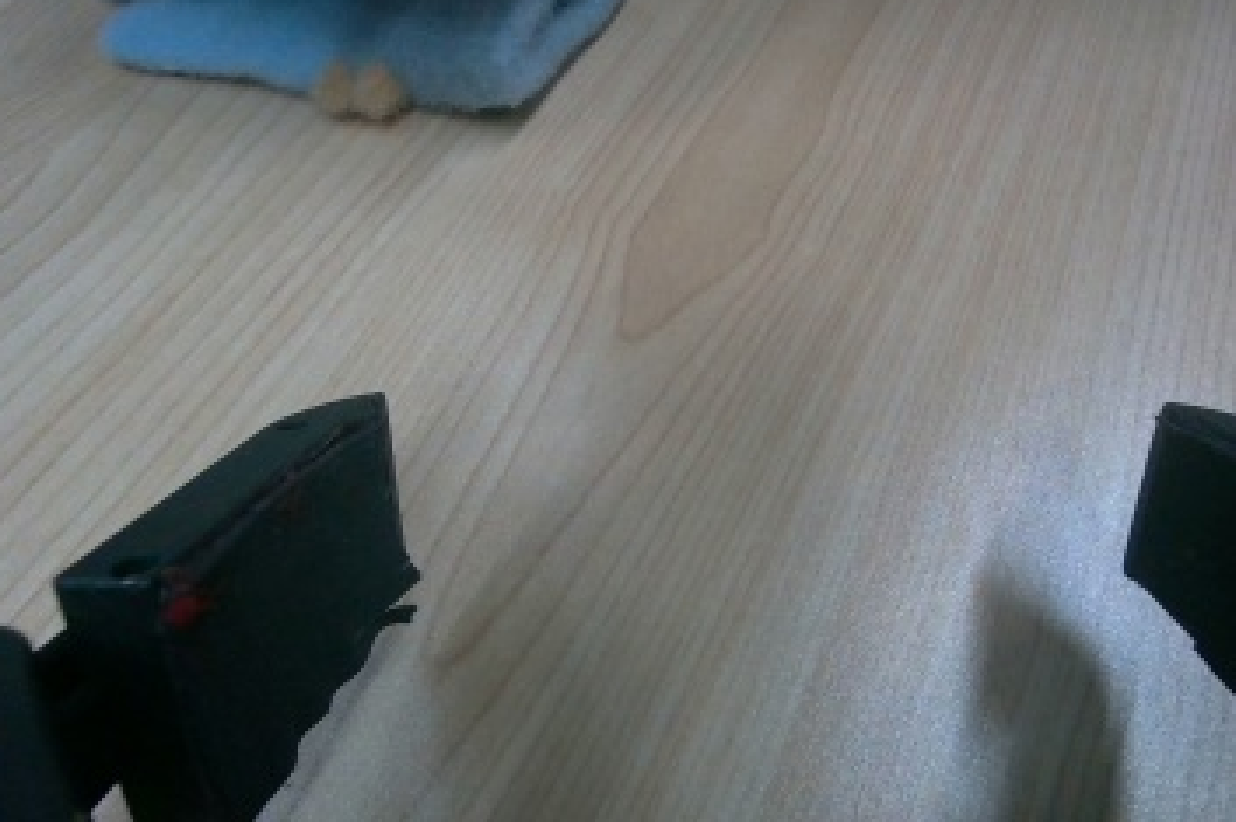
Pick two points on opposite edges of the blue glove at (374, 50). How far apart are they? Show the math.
Physical span: about 10.6 cm
Edges: (103, 50), (579, 50)
Apparent span = 579 - 103 = 476 px
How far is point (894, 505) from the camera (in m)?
0.114
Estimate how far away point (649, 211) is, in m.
0.146
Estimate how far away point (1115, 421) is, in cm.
12.1
